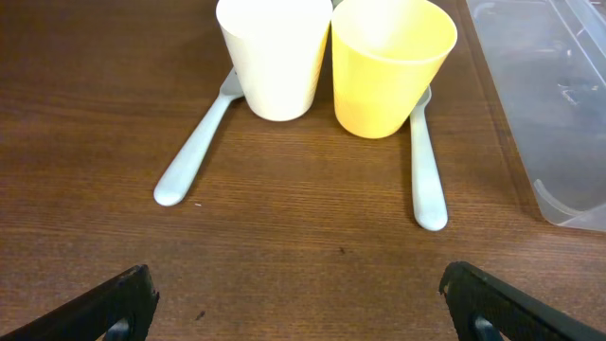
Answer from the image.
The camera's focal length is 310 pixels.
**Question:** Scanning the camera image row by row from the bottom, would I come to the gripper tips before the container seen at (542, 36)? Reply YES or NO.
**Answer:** YES

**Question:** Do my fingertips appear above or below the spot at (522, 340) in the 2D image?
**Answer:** above

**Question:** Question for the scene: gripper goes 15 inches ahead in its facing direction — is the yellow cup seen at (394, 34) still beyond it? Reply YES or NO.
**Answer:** NO

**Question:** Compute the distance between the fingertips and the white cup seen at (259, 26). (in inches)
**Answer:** about 7.4 inches

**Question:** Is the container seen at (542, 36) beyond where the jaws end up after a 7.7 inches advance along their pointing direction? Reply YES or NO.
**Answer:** YES

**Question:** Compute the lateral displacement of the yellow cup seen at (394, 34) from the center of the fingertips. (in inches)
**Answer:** 2.6 inches to the right

